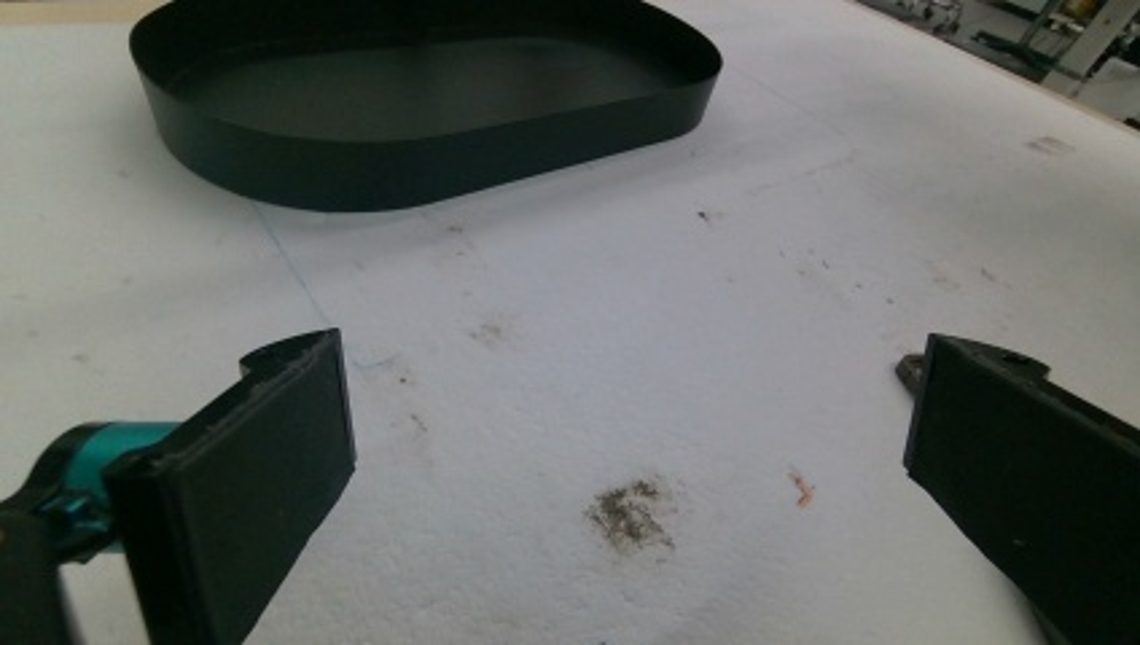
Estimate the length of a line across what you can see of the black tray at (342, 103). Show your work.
True size ~ 25.2 cm
Opposite edges: (151, 104), (705, 104)
Size in the image = 705 - 151 = 554 px
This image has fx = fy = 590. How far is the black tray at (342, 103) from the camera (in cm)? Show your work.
Depth = focal length * true size / size in the image = 590 * 25.2 / 554 = 26.8 cm
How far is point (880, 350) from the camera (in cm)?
23.0
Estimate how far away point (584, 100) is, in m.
0.332
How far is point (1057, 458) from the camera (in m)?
0.066
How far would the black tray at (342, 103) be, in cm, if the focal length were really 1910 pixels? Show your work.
Depth = focal length * true size / size in the image = 1910 * 25.2 / 554 = 86.9 cm
